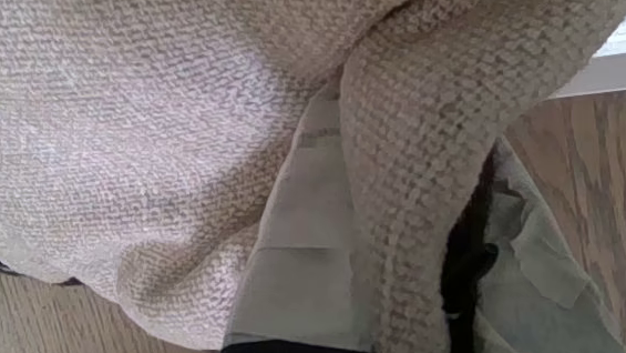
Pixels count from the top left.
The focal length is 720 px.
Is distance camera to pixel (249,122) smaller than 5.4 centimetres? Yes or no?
No
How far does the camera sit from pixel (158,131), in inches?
5.2 inches
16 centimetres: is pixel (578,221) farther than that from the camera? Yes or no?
Yes
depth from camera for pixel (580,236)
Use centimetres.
32.3 centimetres
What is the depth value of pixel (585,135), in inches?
12.1 inches
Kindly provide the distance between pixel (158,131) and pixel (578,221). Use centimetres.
24.3 centimetres
